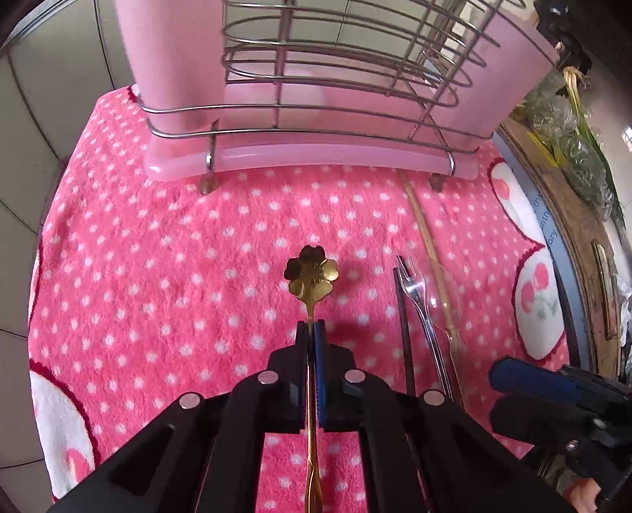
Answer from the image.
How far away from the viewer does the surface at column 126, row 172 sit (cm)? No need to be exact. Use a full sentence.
The range from the camera to the surface at column 126, row 172 is 15 centimeters.
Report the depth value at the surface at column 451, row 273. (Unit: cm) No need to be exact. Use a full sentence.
The distance between the lens and the surface at column 451, row 273 is 17 centimeters.
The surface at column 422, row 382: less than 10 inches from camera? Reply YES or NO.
YES
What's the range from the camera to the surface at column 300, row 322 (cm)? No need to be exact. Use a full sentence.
The z-distance from the camera to the surface at column 300, row 322 is 12 centimeters.
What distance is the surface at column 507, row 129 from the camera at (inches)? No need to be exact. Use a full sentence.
The depth of the surface at column 507, row 129 is 11 inches.
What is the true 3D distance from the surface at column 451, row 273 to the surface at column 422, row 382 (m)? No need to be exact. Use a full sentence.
As the crow flies, the surface at column 451, row 273 to the surface at column 422, row 382 is 0.08 meters.
